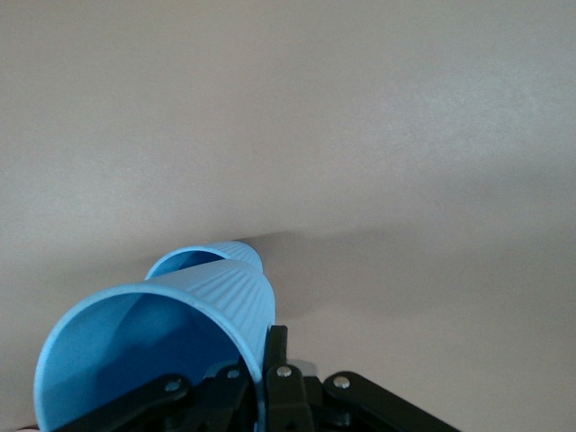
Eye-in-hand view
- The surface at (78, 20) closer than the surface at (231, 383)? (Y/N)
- N
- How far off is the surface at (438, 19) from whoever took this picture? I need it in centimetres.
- Around 29.5 cm
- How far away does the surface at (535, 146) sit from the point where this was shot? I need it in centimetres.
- Around 30.0 cm
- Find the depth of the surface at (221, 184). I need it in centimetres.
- Around 33.1 cm
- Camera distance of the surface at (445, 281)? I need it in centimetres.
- Around 32.2 cm
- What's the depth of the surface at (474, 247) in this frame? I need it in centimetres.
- Around 31.5 cm
